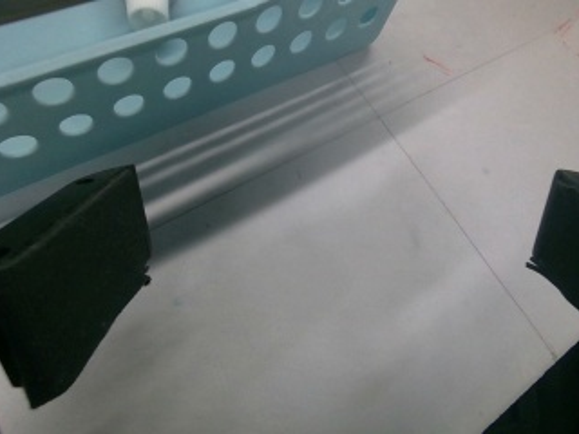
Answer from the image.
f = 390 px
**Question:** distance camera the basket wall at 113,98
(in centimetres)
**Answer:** About 11.0 centimetres

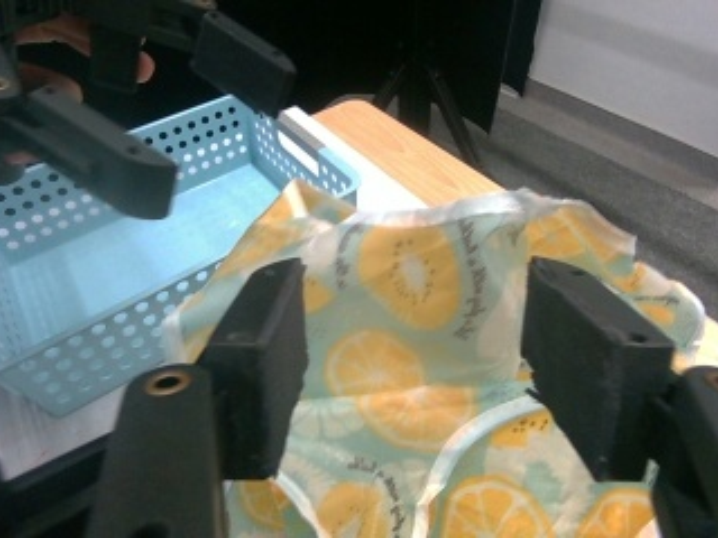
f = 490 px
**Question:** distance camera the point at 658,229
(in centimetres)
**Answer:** About 135.1 centimetres

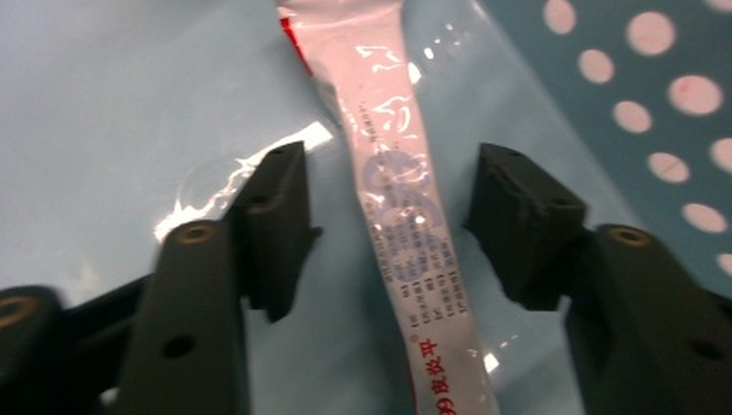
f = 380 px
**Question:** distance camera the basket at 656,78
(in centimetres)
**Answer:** About 7.7 centimetres

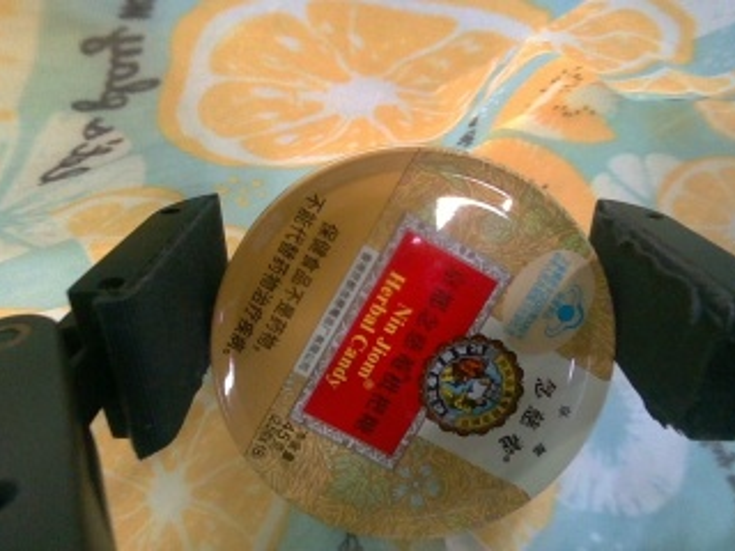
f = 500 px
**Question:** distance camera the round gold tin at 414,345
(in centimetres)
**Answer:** About 7.8 centimetres

